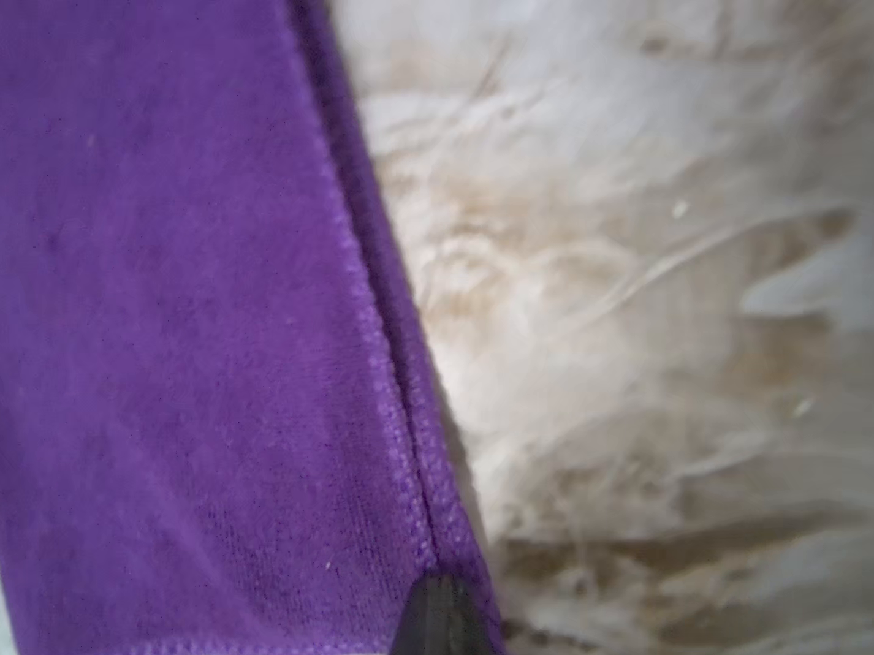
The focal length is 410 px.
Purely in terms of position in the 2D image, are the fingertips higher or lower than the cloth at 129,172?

lower

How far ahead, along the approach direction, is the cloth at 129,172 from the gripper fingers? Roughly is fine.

5 centimeters

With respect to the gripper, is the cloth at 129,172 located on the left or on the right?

left

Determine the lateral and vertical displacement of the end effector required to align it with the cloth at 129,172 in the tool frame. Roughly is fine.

left 8 centimeters and up 8 centimeters

